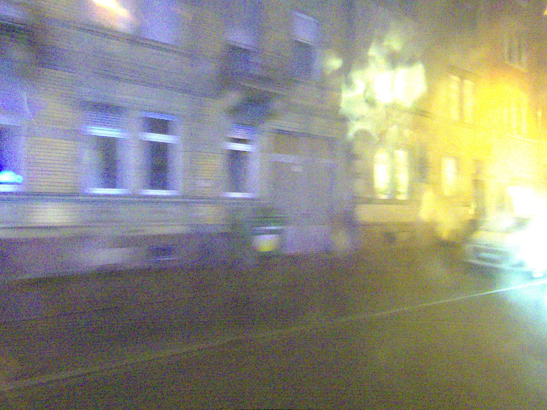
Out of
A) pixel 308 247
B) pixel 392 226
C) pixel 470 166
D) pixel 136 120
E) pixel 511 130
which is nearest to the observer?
pixel 136 120

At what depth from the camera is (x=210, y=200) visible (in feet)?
29.4

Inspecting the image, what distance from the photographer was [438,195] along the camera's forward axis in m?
14.0

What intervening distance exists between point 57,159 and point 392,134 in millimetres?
10582

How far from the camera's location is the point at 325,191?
11.6 m

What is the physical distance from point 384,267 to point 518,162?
45.1 ft

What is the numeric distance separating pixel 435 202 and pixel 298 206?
660cm

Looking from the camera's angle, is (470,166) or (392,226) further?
(470,166)

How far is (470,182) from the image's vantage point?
1528cm

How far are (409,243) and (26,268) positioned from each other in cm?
1169

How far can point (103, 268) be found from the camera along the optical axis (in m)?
7.52

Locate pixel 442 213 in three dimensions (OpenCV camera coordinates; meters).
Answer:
(7.15, 0.34, 14.21)

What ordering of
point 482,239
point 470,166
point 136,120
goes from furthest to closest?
point 470,166 → point 482,239 → point 136,120

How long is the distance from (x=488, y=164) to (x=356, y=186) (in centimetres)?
873

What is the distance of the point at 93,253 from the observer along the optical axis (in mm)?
7418

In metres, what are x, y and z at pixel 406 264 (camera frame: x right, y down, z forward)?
(3.52, 1.53, 8.89)

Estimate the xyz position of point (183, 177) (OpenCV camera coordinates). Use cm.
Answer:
(-230, -69, 864)

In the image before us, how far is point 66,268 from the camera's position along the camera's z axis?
23.4ft

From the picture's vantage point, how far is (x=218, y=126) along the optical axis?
9.12m

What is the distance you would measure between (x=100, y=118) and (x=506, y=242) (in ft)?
33.6

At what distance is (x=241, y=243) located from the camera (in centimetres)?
837

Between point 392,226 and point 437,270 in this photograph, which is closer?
point 437,270

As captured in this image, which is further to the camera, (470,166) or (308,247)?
(470,166)
